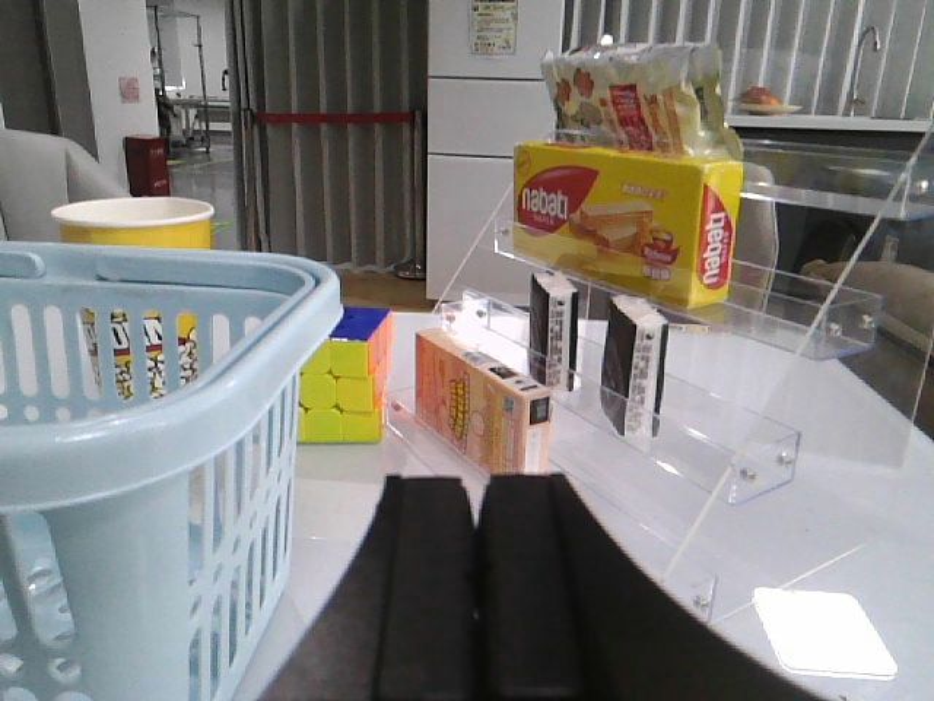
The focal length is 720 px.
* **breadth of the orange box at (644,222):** 0.091 m
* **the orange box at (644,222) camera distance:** 0.480 m
